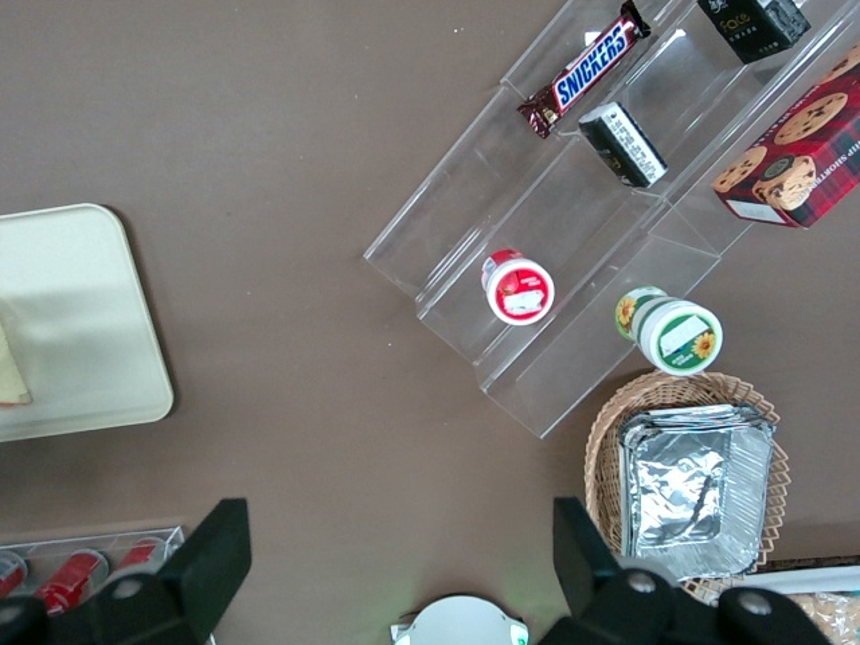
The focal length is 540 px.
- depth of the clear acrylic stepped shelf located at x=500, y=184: 0.578 m.
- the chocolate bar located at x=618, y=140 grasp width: 0.040 m.
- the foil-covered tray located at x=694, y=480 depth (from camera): 0.608 m.
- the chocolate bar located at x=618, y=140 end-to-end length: 0.073 m.
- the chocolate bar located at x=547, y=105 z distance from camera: 0.467 m.
